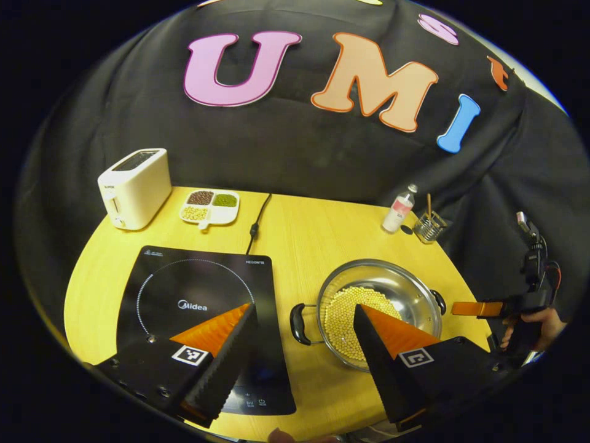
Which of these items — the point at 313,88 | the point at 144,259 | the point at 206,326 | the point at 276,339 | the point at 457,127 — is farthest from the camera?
the point at 457,127

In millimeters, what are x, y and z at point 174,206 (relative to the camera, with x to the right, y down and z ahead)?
(-349, -51, 492)

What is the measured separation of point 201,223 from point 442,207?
39.47 inches

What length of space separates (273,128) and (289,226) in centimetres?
30.7

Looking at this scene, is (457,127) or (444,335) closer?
(444,335)

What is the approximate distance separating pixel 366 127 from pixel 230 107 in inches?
15.01

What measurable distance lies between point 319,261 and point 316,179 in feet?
0.995

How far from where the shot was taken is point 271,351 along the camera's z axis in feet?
0.737

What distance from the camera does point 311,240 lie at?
50.7cm

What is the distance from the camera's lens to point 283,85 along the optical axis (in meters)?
0.381

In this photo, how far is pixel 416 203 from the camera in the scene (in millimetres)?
735

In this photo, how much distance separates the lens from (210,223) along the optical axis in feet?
1.523

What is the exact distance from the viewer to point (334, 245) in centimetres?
51.3

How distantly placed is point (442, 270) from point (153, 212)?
3.061ft

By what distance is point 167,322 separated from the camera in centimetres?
21.2

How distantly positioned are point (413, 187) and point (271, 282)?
0.497m

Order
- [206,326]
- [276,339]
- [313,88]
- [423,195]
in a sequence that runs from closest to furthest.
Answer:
[206,326] → [276,339] → [313,88] → [423,195]

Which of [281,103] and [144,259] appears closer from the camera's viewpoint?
[144,259]

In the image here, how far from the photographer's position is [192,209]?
485mm

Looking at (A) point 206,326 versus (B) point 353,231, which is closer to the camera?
(A) point 206,326

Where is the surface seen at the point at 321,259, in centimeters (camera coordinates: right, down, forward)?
(6.5, 10.5, 46.6)

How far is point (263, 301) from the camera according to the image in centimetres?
29.3

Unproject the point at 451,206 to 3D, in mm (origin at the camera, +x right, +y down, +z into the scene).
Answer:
(778, -92, 751)
